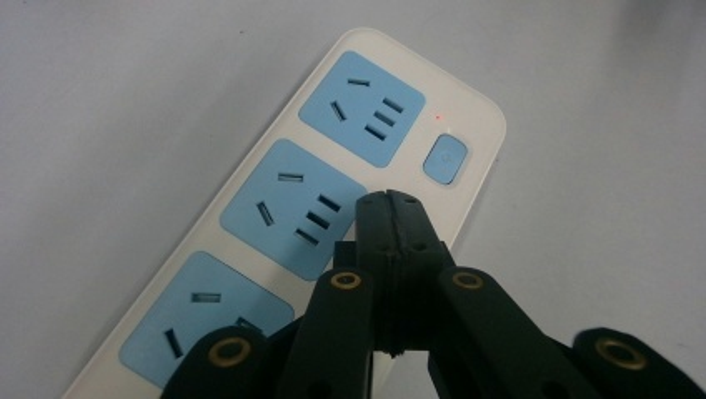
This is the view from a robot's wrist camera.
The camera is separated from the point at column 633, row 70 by 18.4 cm.
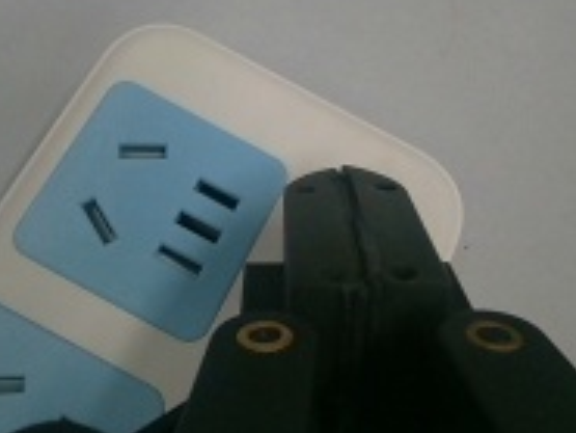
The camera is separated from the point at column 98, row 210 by 10.7 cm.
